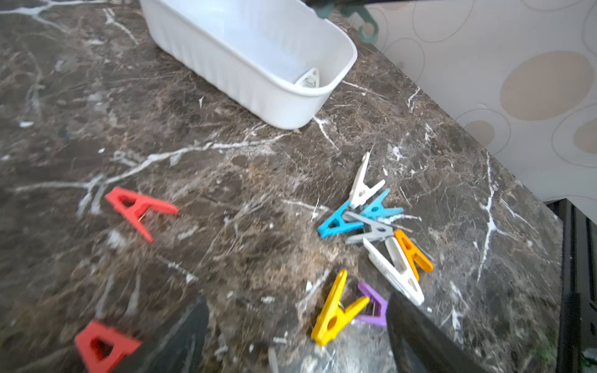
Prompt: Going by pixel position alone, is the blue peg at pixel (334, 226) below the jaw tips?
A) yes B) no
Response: B) no

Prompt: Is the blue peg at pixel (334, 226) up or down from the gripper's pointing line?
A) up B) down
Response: B) down

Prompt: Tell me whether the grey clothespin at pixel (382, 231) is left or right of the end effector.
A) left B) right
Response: B) right

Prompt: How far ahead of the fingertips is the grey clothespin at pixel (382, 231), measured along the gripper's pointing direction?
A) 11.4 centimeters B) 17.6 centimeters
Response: A) 11.4 centimeters

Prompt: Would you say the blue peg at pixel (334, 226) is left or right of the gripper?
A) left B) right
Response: B) right

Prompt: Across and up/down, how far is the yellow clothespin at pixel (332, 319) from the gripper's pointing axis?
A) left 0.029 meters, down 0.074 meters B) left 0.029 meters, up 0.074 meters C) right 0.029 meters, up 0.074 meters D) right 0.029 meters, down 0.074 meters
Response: D) right 0.029 meters, down 0.074 meters

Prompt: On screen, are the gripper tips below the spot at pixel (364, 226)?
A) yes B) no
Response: A) yes

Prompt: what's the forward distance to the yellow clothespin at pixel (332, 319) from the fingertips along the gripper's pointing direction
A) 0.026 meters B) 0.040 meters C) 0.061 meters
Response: B) 0.040 meters

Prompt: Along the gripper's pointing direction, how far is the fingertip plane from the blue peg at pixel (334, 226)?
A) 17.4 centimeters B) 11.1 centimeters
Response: B) 11.1 centimeters

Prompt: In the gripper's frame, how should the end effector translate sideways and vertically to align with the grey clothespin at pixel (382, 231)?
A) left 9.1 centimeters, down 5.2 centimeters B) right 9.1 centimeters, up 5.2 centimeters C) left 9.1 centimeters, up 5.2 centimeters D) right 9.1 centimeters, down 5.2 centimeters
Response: D) right 9.1 centimeters, down 5.2 centimeters

